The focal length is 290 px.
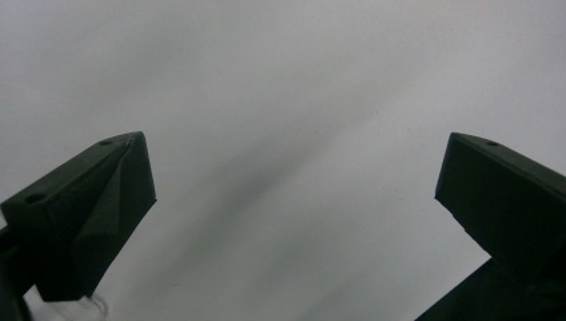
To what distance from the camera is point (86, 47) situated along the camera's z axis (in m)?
0.131

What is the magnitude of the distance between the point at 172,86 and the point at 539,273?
0.146 metres

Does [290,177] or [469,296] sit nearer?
[290,177]

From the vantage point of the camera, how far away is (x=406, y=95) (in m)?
0.157

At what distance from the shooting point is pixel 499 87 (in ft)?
0.540

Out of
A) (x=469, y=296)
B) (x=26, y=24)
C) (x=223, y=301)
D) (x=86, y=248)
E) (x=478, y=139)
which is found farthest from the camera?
(x=469, y=296)

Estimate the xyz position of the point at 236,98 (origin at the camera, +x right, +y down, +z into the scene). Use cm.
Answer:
(-2.3, -3.1, 14.4)

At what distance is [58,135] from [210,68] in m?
0.078

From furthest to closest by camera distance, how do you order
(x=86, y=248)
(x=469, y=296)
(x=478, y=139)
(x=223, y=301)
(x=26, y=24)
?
(x=469, y=296), (x=223, y=301), (x=26, y=24), (x=478, y=139), (x=86, y=248)

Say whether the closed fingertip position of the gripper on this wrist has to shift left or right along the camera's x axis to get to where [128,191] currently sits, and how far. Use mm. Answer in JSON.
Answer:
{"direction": "left", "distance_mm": 44}

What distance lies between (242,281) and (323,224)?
5.5cm

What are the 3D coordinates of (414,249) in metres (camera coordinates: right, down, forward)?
(0.078, 0.053, 0.172)

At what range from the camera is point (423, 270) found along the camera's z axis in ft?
0.574

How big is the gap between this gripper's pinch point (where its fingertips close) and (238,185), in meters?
0.054

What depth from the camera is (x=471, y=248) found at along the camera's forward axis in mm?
178

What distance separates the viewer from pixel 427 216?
17.0 cm

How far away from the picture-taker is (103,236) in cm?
6.4

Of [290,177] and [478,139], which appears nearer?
[478,139]

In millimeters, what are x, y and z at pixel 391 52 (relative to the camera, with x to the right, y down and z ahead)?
(57, -57, 152)

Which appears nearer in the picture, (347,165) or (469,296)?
(347,165)

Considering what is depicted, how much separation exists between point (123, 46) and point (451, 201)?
0.484 ft

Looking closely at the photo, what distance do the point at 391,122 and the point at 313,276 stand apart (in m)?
0.097

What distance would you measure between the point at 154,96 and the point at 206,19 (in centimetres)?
4.4

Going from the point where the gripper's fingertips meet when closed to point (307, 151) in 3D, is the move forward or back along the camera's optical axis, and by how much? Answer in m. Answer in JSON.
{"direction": "forward", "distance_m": 0.046}

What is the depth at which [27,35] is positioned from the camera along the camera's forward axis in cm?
12.7

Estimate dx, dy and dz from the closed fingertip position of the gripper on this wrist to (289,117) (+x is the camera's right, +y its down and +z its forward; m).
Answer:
(-0.002, -0.018, 0.042)

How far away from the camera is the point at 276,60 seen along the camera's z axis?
14.4 cm
